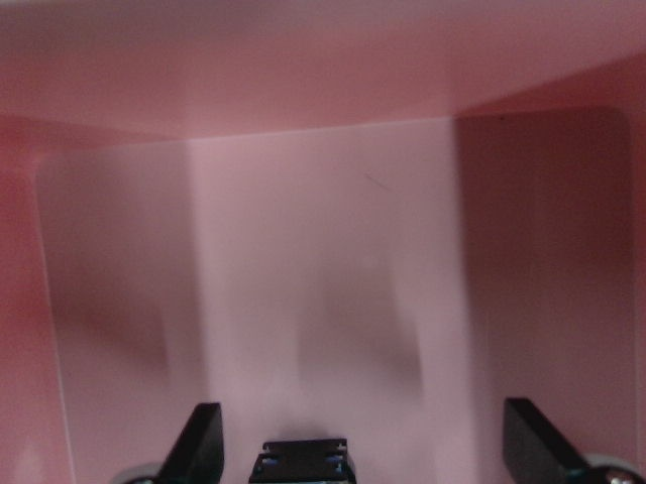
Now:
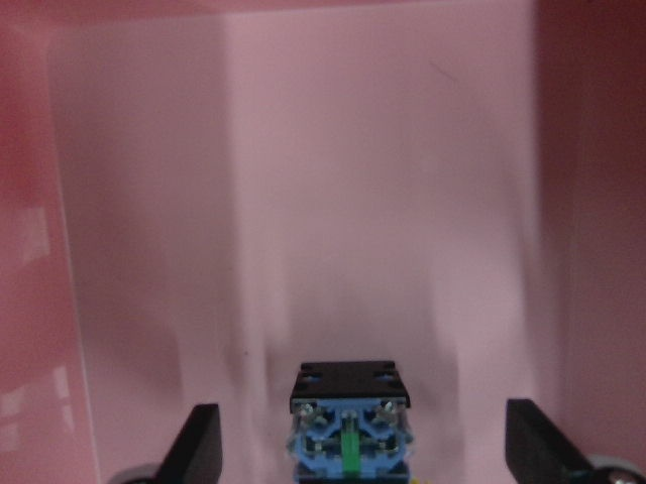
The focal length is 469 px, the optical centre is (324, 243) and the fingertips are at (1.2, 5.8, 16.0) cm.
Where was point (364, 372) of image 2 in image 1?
[316, 454]
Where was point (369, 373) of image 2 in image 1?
[321, 455]
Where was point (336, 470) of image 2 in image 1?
out of view
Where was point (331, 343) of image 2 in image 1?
[289, 424]
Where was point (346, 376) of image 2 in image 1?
[299, 460]
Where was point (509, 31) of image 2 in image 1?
[433, 147]
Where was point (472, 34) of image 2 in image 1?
[401, 151]
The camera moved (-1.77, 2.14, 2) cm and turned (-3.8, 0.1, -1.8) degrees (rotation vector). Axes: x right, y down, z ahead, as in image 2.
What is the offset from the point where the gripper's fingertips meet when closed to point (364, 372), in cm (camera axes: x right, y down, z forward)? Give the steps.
Match in image 1: (316, 454)
Lens distortion: small
Corrected for the turn = (316, 454) rotated by (3.8, -0.1, 1.8) degrees = (309, 417)
Disparity in x = 309 − 364 = -55 px
Pixels from centre = 309 − 324 = -15 px
Depth = (focal length × move right − pixels from centre × move ahead) ÷ disparity = (469 × (-1.77) − (-15) × 2) ÷ (-55) = (-830.13 − (-30)) ÷ (-55) = -800.13 ÷ (-55) = 14.5 cm
Right of the camera = (x − centre x) × depth ÷ focal length = (364 − 324) × 14.5 ÷ 469 = 1.2 cm
Down from the camera = (y − centre y) × depth ÷ focal length = (372 − 243) × 14.5 ÷ 469 = 4.0 cm
Offset = (right, down, depth) − fingertips = (1.2, 4.0, 14.5) − (1.2, 5.8, 16.0) = (0.0, -1.8, -1.5) cm
Between the fingers? no
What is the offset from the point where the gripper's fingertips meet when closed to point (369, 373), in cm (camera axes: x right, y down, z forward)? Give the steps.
Match in image 1: (321, 455)
Lens distortion: small
Corrected for the turn = (321, 455) rotated by (3.8, -0.1, 1.8) degrees = (314, 418)
Disparity in x = 314 − 369 = -55 px
Pixels from centre = 314 − 324 = -10 px
Depth = (focal length × move right − pixels from centre × move ahead) ÷ disparity = (469 × (-1.77) − (-10) × 2) ÷ (-55) = (-830.13 − (-20)) ÷ (-55) = -810.13 ÷ (-55) = 14.7 cm
Right of the camera = (x − centre x) × depth ÷ focal length = (369 − 324) × 14.7 ÷ 469 = 1.4 cm
Down from the camera = (y − centre y) × depth ÷ focal length = (373 − 243) × 14.7 ÷ 469 = 4.1 cm
Offset = (right, down, depth) − fingertips = (1.4, 4.1, 14.7) − (1.2, 5.8, 16.0) = (0.2, -1.7, -1.3) cm
Between the fingers? no
